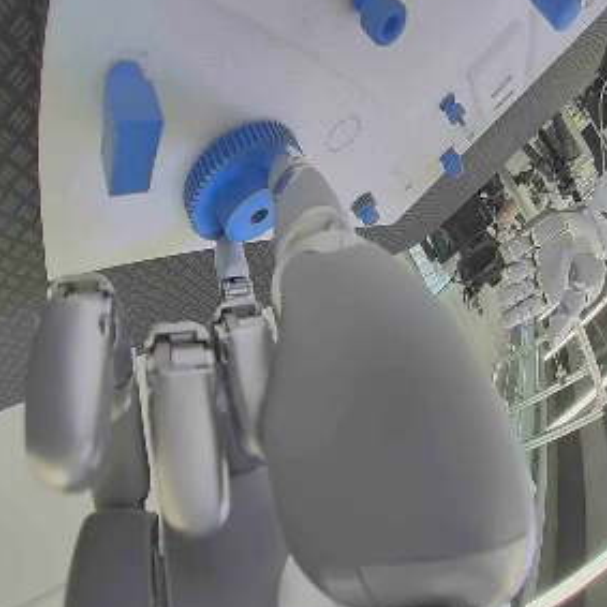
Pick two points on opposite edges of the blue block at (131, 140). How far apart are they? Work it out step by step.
Physical size ~ 3.1 cm
Edge pixels: (128, 195), (136, 62)
Size in the image = sqrt((136 - 128)**2 + (195 - 62)**2) = 133 px
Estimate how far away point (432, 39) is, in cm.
12.4
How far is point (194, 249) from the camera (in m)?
0.166
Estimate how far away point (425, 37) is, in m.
0.121
